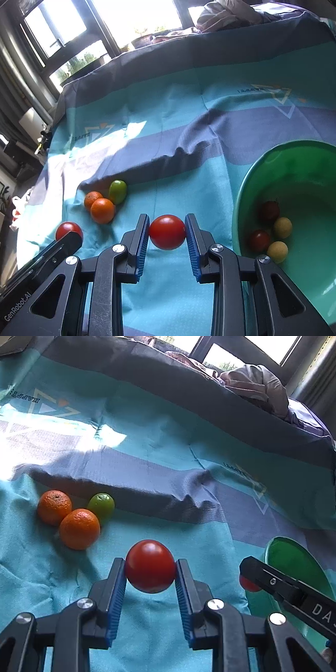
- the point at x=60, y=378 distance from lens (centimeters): 40.2
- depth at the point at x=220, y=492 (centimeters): 44.4
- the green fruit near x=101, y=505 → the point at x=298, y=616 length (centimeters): 22.6
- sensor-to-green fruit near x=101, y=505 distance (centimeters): 24.0
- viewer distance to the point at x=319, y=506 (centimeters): 61.7
